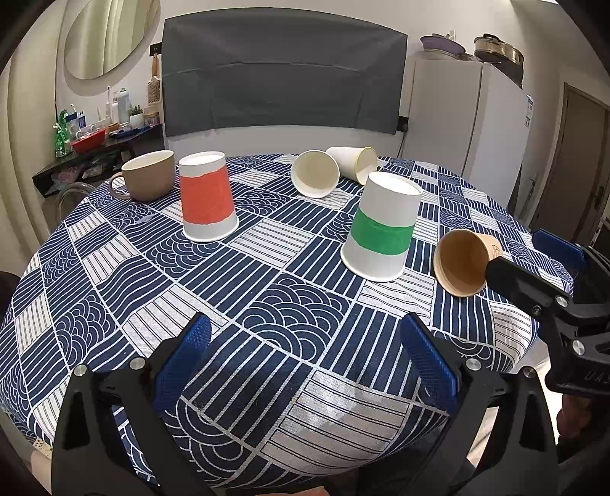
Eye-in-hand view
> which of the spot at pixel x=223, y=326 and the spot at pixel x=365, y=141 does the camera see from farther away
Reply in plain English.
The more distant is the spot at pixel x=365, y=141.
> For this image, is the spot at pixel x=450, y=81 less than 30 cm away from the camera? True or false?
False.
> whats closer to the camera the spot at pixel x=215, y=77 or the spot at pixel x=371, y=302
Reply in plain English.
the spot at pixel x=371, y=302
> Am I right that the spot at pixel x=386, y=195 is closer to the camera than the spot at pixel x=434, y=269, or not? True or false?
True.
